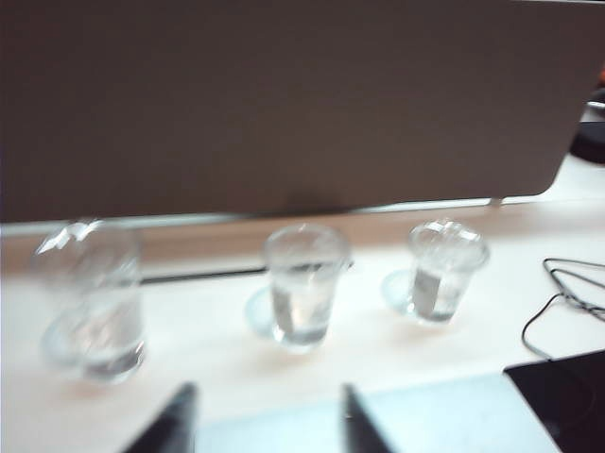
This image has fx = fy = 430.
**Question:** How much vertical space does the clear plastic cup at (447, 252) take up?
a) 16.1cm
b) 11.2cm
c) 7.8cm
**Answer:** b

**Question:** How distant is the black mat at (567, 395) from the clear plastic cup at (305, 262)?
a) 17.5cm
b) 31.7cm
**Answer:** b

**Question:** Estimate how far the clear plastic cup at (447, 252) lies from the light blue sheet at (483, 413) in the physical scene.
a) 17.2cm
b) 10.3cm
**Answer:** a

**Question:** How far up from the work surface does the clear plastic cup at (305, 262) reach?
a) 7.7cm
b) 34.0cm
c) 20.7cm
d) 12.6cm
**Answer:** d

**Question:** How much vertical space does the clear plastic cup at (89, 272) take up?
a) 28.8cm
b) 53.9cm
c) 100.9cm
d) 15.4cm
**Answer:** d

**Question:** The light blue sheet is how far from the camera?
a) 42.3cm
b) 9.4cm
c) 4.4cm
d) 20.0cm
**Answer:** a

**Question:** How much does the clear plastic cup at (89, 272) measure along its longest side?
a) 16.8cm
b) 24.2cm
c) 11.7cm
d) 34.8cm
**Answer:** a

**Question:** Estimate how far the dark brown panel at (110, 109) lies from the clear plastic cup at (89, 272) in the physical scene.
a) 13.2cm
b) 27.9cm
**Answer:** b

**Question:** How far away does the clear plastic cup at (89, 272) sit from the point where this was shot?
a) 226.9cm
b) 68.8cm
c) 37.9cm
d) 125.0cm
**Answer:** c

